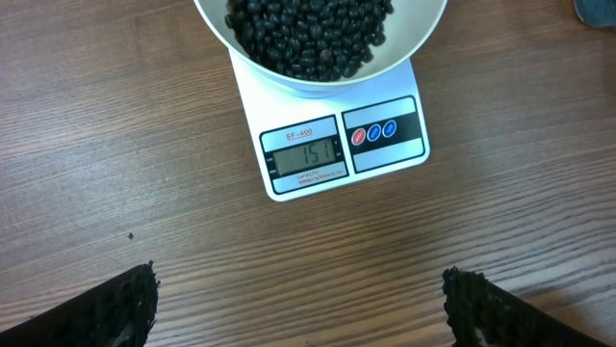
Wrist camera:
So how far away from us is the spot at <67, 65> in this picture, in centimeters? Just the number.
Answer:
27.3
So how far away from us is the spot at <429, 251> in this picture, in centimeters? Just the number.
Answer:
29.8
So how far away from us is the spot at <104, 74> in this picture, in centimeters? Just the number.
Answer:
27.5
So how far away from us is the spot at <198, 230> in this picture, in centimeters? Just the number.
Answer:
28.0
